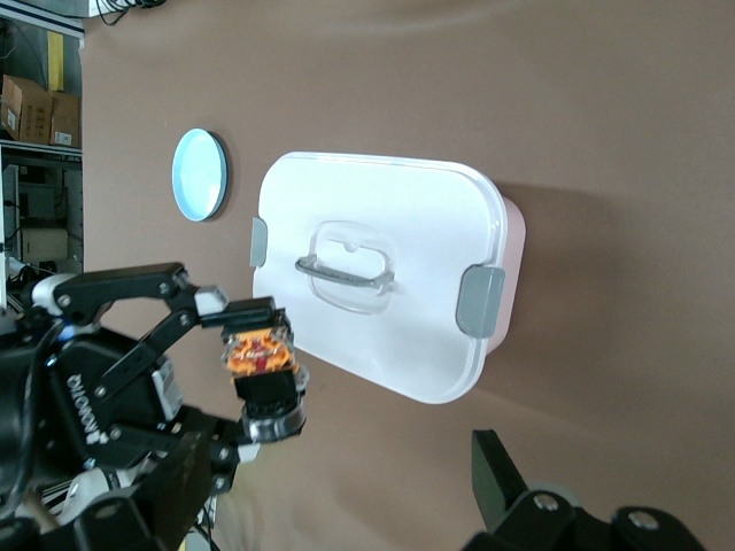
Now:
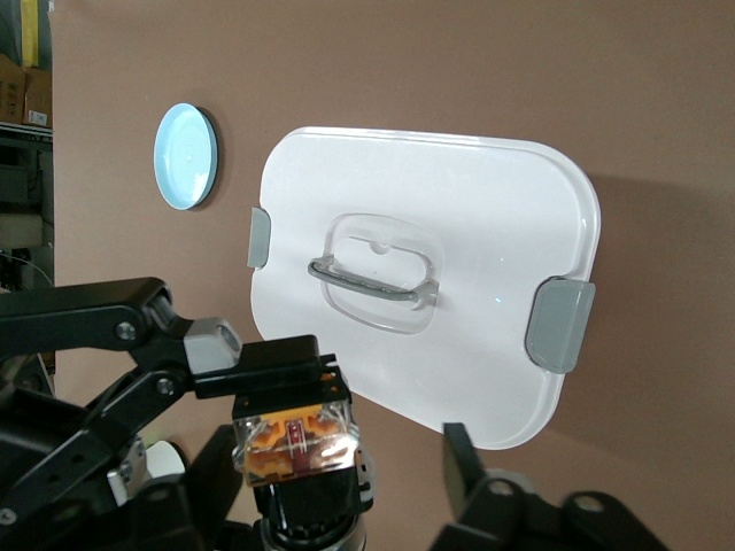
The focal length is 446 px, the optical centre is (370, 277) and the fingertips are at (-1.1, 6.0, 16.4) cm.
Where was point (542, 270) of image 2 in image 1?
[465, 260]
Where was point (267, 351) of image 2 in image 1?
[244, 302]
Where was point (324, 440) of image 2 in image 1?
[273, 351]
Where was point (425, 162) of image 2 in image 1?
[381, 179]
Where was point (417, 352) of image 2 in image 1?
[379, 329]
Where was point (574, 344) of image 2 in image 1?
[491, 316]
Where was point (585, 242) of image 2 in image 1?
[495, 238]
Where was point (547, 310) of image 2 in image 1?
[469, 290]
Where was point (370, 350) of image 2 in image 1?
[345, 329]
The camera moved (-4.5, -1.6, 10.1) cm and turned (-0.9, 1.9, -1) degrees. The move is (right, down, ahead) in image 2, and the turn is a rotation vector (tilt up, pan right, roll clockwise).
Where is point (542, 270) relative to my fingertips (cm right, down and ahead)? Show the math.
In image 1: (465, 260)
Lens distortion: small
With the camera's turn undone = (465, 260) rotated by (0.9, -1.9, 1) degrees = (450, 255)
Parallax in x = 450 - 542 = -92 px
Pixels from centre = 450 - 370 = 80 px
Depth = (focal length × move right - pixels from centre × move ahead) / parallax = (446 × (-4.5) - 80 × 10.1) / (-92) = (-2007 - 808) / (-92) = -2815 / (-92) = 30.6 cm
Right of the camera = (x - centre x) × depth / focal length = (542 - 370) × 30.6 / 446 = 11.8 cm
Down from the camera = (y - centre y) × depth / focal length = (270 - 277) × 30.6 / 446 = -0.5 cm
Offset = (right, down, depth) - fingertips = (11.8, -0.5, 30.6) - (-1.1, 6.0, 16.4) = (12.9, -6.5, 14.2) cm
Between the fingers? no
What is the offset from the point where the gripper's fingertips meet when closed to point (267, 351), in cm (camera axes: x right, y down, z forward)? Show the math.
In image 1: (244, 302)
Lens distortion: small
With the camera's turn undone = (244, 302) rotated by (0.9, -1.9, 1) degrees = (228, 293)
Parallax in y = 293 - 351 = -58 px
Pixels from centre = 293 - 277 = 16 px
Depth = (focal length × move down - pixels from centre × move ahead) / parallax = (446 × (-1.6) - 16 × 10.1) / (-58) = (-713.6 - 161.6) / (-58) = -875.2 / (-58) = 15.1 cm
Right of the camera = (x - centre x) × depth / focal length = (267 - 370) × 15.1 / 446 = -3.5 cm
Down from the camera = (y - centre y) × depth / focal length = (351 - 277) × 15.1 / 446 = 2.5 cm
Offset = (right, down, depth) - fingertips = (-3.5, 2.5, 15.1) - (-1.1, 6.0, 16.4) = (-2.4, -3.5, -1.3) cm
Between the fingers? no
